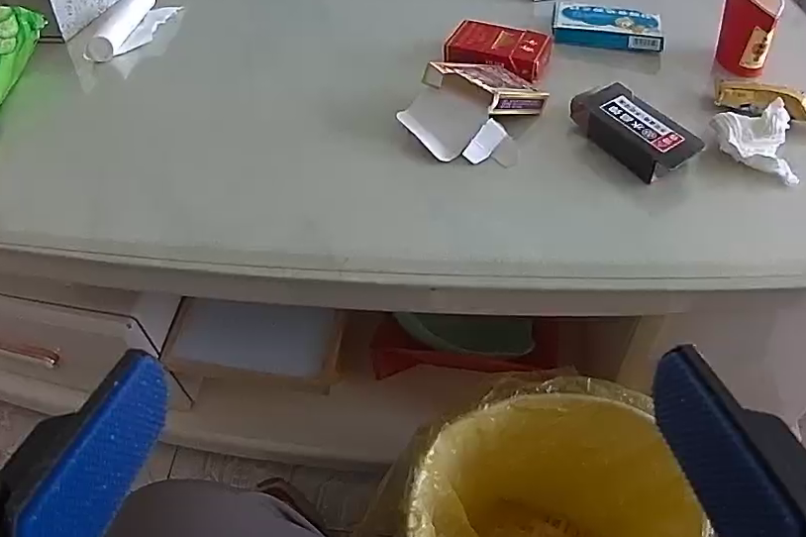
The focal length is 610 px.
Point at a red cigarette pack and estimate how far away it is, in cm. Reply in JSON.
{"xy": [523, 52], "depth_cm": 53.0}
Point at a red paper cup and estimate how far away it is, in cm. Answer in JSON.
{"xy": [754, 7], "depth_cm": 48.0}
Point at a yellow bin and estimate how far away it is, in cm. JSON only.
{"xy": [534, 535], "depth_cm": 62.4}
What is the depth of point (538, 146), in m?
0.469
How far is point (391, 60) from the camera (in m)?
0.575
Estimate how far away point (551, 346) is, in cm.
65.8
